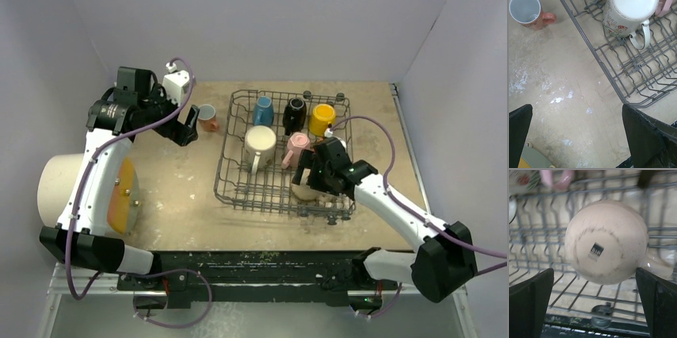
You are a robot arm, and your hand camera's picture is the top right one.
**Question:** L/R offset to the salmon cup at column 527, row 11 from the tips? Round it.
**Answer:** From here, 14 centimeters left.

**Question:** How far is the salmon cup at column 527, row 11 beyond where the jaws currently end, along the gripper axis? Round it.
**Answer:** 32 centimeters.

